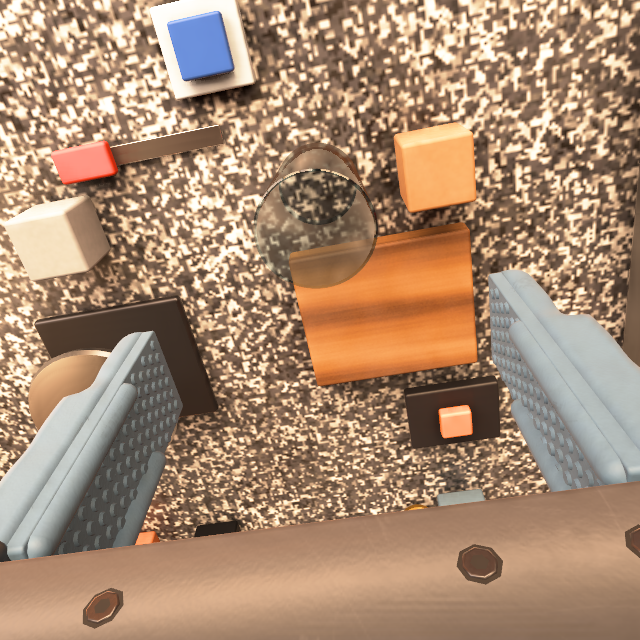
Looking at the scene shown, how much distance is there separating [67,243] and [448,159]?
0.29 m

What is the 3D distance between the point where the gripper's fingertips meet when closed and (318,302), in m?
0.30

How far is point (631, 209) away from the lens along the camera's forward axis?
0.43 meters

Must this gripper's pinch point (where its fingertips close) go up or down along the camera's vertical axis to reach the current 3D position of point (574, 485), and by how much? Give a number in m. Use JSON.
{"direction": "down", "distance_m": 0.024}

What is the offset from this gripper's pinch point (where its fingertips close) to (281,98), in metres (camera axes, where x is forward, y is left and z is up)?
(0.241, 0.031, 0.174)

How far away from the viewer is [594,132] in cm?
40.4

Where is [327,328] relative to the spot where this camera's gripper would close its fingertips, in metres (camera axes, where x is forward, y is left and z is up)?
(0.309, -0.005, 0.000)

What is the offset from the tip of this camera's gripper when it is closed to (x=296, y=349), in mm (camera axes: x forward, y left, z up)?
(345, 24, -21)

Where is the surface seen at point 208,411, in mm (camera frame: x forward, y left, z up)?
(522, 111, -91)

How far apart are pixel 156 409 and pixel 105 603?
86mm

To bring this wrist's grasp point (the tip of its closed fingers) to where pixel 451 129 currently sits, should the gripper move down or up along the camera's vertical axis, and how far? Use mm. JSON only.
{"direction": "up", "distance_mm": 144}

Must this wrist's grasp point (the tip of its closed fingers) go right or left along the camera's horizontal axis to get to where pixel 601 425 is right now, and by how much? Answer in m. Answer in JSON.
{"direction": "right", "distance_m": 0.044}

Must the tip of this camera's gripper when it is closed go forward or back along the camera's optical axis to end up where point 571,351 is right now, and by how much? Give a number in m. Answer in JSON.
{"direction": "back", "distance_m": 0.051}

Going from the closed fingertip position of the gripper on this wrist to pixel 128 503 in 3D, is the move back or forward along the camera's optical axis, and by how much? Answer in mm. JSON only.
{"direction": "back", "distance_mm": 34}

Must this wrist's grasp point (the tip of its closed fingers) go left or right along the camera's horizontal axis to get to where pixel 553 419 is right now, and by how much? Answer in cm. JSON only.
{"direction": "right", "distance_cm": 4.6}

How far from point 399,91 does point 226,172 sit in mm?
148

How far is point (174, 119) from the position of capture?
15.85 inches

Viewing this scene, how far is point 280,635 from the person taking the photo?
0.177 ft

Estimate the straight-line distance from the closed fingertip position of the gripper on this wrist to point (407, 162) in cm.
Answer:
25.2

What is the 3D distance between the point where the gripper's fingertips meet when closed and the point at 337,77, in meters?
0.30
